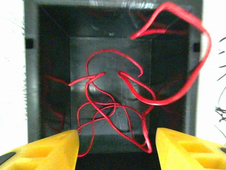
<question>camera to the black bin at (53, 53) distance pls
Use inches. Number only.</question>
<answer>4.4</answer>
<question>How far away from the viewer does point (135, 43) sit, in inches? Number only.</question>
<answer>6.6</answer>
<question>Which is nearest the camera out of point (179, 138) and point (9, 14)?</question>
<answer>point (179, 138)</answer>
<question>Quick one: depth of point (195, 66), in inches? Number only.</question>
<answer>3.7</answer>
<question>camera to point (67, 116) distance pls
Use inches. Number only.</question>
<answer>6.1</answer>
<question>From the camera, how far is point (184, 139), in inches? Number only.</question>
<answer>2.9</answer>
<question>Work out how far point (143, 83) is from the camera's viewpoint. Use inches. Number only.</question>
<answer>6.7</answer>
